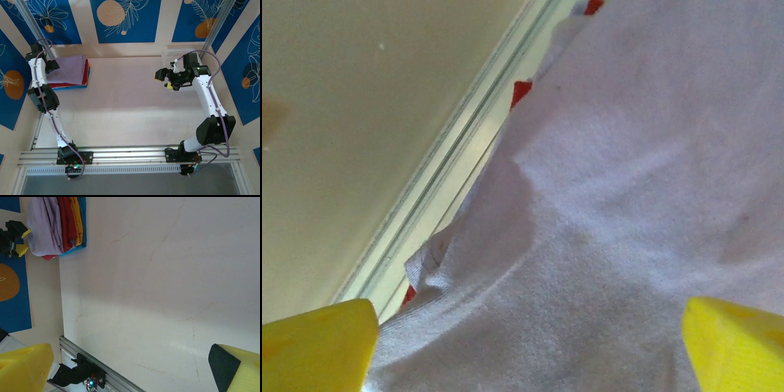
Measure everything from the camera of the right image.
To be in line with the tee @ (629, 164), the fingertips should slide 3 centimeters to the right.
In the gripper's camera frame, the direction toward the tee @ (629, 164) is up.
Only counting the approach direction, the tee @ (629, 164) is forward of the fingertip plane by 3 centimeters.
